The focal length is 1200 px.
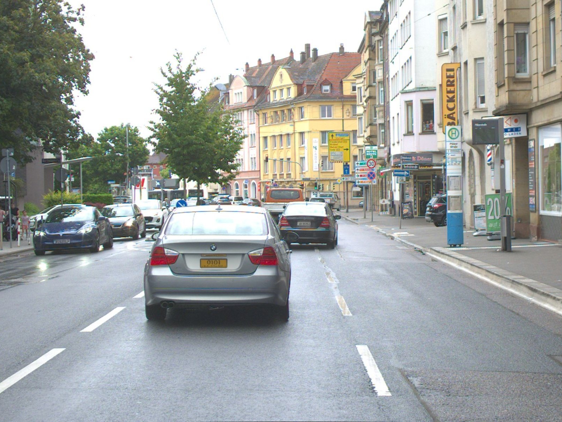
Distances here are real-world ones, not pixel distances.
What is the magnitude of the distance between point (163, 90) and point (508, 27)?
14254 millimetres

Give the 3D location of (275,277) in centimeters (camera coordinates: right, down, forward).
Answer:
(-6, 73, 1341)

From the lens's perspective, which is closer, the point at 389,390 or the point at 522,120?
the point at 389,390

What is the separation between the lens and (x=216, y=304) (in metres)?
13.4

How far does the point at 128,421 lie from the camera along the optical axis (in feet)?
26.7

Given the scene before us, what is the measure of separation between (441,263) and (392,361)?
17.0 metres

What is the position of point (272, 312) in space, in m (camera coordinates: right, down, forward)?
(-0.10, 1.17, 14.04)

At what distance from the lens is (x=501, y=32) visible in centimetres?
4329

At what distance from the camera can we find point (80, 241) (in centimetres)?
3667

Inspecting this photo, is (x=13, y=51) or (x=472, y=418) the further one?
(x=13, y=51)

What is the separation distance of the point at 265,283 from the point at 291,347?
1.38 m

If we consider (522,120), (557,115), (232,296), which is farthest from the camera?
(522,120)

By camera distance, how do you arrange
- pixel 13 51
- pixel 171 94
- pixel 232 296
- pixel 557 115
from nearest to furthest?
pixel 232 296 < pixel 557 115 < pixel 13 51 < pixel 171 94

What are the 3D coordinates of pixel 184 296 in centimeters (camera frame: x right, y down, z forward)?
(-108, 95, 1340)

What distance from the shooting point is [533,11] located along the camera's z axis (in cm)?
3610

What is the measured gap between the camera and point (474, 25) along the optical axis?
150 feet

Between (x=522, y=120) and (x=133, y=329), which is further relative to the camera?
(x=522, y=120)

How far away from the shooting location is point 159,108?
46.0 metres

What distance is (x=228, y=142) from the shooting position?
1827 inches

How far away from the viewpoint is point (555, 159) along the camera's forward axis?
117ft

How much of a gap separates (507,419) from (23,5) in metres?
39.7

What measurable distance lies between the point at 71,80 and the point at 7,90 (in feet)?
8.13

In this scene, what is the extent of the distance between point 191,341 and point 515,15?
26.4 meters
